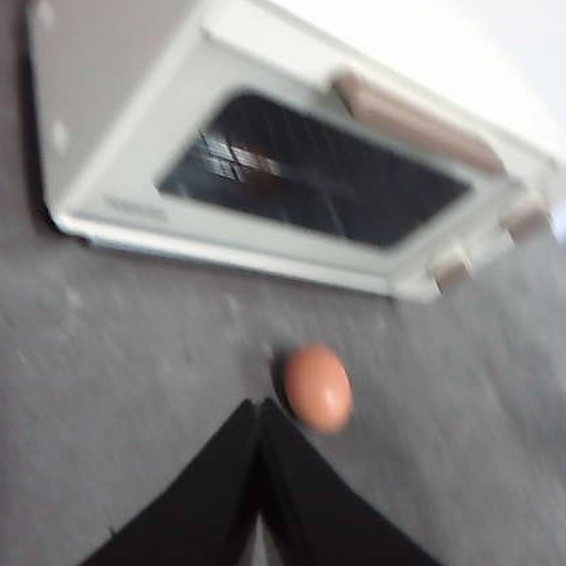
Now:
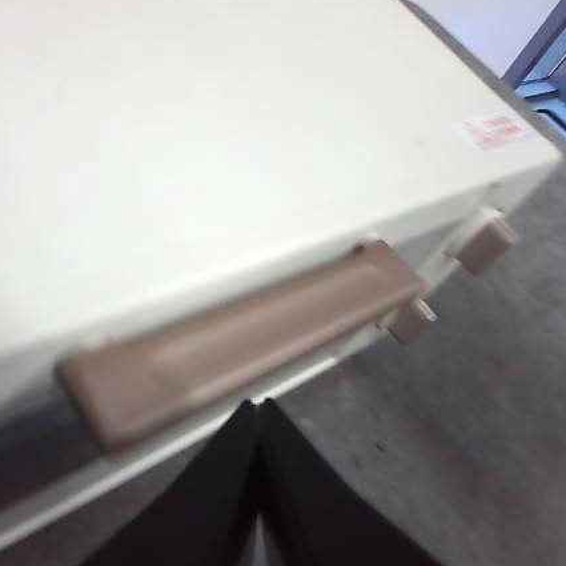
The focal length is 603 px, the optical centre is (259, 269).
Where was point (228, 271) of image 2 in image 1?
[423, 82]
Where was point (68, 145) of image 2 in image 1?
out of view
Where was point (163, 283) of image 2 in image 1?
[397, 63]
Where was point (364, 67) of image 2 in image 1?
[495, 70]
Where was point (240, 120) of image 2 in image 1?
[432, 42]
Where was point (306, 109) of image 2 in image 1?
[464, 62]
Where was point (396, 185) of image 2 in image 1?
[505, 116]
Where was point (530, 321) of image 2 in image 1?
[525, 367]
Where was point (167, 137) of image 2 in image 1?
[399, 23]
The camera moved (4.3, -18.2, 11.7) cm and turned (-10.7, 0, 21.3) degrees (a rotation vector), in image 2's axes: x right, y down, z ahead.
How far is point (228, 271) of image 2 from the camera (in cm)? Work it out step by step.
Same point in image 1: (423, 82)
Lens distortion: small
With the camera's turn undone = (423, 82) rotated by (10.7, 0, -21.3) degrees = (330, -101)
Disparity in y = -101 − 271 = -372 px
Pixels from centre = -101 − 269 = -370 px
Depth = (focal length × move down − pixels from centre × move ahead) / disparity = (603 × (-18.2) − (-370) × 11.7) / (-372) = (-10974.6 − (-4329)) / (-372) = -6645.6 / (-372) = 17.9 cm
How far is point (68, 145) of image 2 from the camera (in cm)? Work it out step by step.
Same point in image 1: out of view, so can't triangulate
Depth ≈ 18.3 cm
